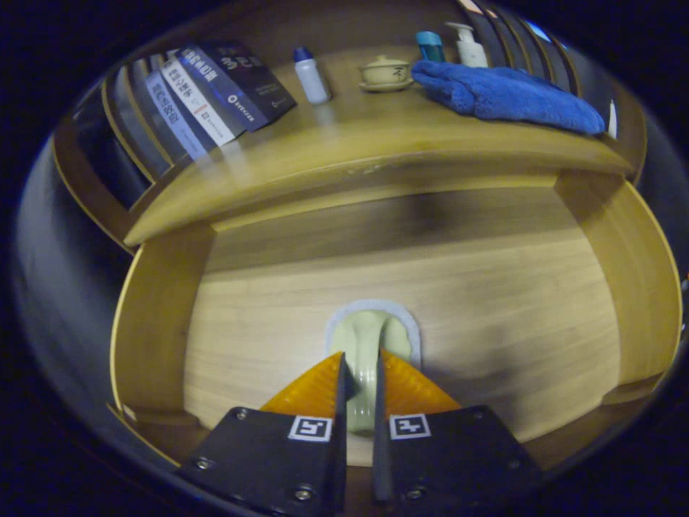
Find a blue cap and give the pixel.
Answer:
[302,54]

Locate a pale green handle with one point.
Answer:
[369, 332]

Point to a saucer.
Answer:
[388, 88]

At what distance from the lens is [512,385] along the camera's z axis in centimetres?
12.7

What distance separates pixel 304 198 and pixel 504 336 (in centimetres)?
28.0

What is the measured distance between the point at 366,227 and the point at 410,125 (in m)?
0.141

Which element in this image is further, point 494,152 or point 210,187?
point 210,187

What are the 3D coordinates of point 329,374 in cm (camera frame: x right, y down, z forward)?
(-1.0, 7.1, 11.3)

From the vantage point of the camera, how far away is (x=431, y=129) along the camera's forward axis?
0.463ft

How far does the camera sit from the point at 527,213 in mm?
217

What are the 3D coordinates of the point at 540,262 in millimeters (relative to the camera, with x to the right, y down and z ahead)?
(200, 2, 180)

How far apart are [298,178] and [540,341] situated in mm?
244

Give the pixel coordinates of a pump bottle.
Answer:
(471,44)

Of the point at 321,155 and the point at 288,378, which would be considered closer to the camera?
the point at 321,155

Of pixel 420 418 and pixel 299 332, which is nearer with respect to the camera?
pixel 420 418

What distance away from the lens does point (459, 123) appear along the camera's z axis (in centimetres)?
14.1

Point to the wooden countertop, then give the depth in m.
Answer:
(358, 155), 0.135 m

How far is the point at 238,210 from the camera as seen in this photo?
0.301 meters

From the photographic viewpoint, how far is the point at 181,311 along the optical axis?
0.241 m

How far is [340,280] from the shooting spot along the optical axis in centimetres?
23.2

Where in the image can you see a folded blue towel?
[508,92]

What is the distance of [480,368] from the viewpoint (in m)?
0.146

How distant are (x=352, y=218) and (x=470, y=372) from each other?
22.7cm
